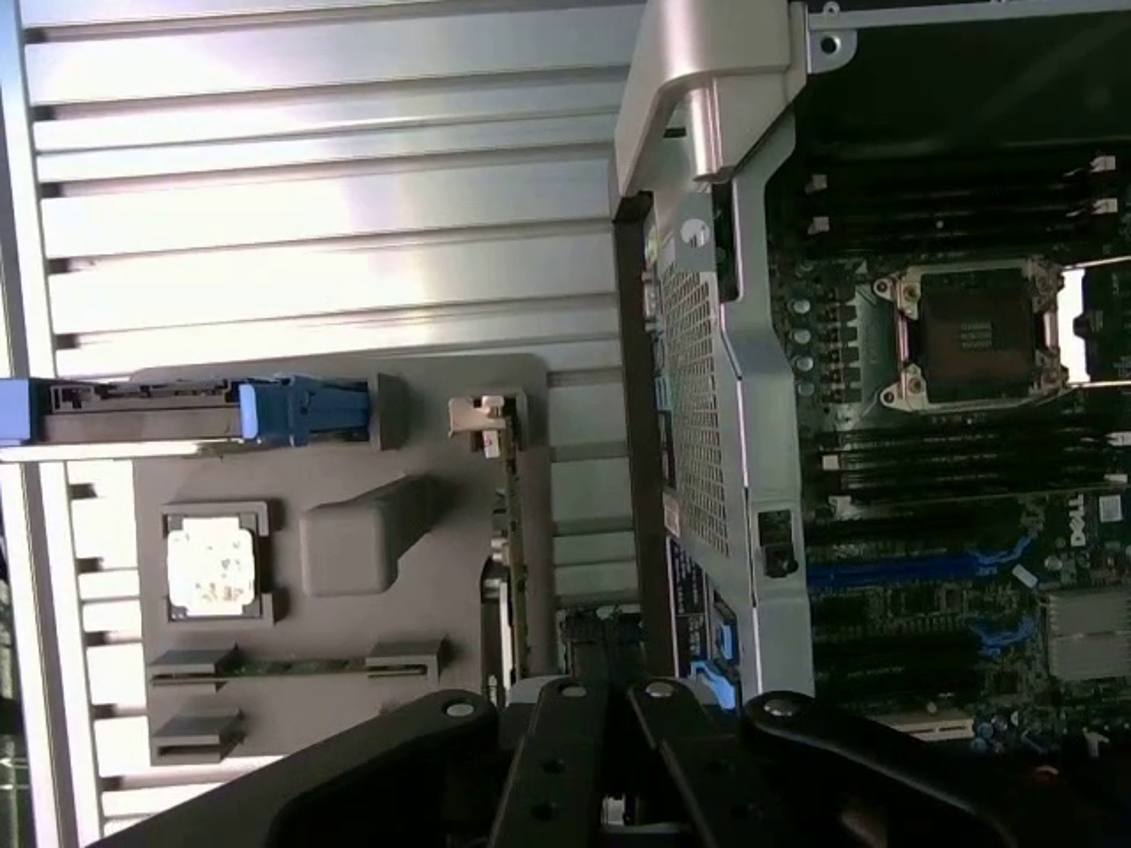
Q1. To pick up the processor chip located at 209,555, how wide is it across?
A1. 4.4 cm

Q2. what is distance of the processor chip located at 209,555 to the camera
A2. 34.9 cm

